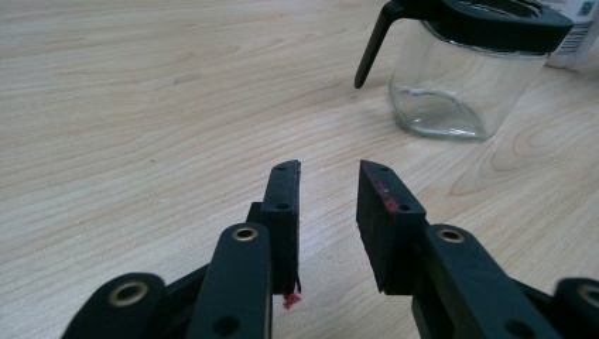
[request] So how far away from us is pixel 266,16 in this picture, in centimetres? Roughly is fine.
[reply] The depth is 35 cm.
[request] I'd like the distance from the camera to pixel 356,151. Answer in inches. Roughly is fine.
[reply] Around 8 in.
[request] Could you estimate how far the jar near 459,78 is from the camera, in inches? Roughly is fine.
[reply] Approximately 7 in.
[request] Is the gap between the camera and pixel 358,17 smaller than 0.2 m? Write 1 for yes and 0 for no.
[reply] 0
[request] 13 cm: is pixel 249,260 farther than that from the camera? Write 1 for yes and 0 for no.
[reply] 0
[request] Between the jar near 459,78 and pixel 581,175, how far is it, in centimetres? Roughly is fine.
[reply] Around 11 cm.
